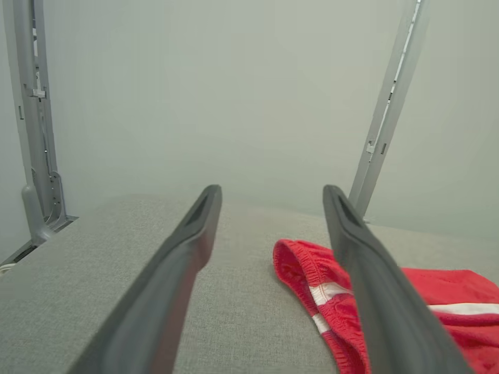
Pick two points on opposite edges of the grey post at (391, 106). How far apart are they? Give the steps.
Actual size ≈ 7.9 cm
Endpoints: (376, 102), (401, 110)
Size in the image = √((401 - 376)² + (110 - 102)²) = 26 px
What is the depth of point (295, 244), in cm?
32.4
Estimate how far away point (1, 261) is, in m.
0.618
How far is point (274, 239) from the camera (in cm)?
42.4
